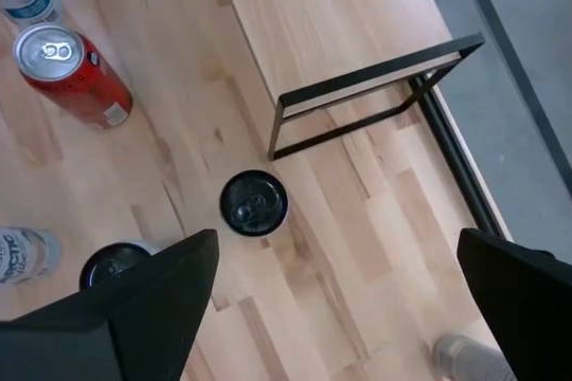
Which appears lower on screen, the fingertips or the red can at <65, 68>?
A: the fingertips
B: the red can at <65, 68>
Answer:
A
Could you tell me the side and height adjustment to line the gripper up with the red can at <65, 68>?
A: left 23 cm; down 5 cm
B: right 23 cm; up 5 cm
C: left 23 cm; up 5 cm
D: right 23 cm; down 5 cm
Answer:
C
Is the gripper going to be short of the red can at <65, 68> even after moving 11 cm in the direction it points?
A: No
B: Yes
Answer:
B
